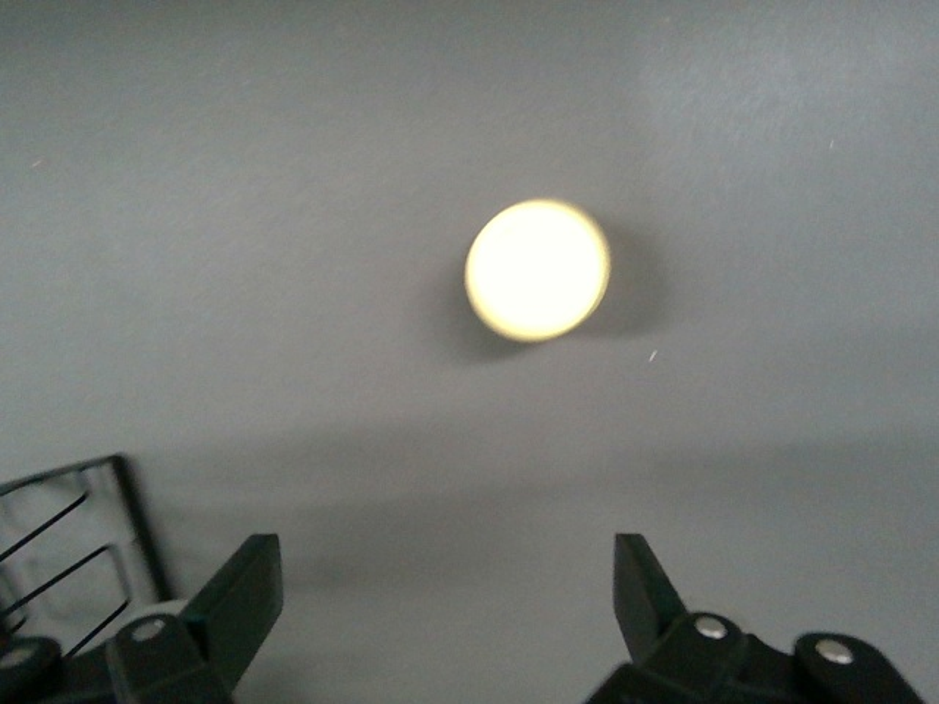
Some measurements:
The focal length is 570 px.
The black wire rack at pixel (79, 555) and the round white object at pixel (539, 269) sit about 15 inches from each other.
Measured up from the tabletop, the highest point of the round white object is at 3 inches.
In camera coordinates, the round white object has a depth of 9 inches.
